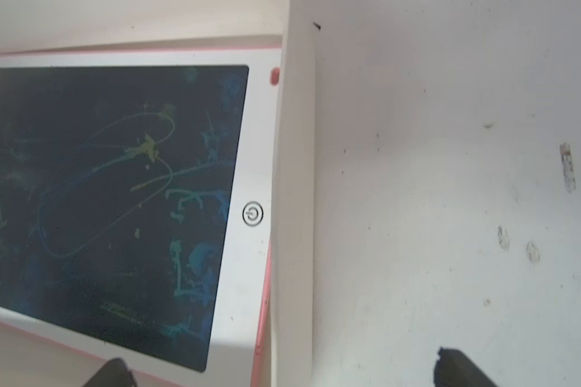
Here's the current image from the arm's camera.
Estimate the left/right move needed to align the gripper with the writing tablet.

Looks like 10.3cm left.

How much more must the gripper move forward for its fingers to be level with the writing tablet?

Something like 14.4cm.

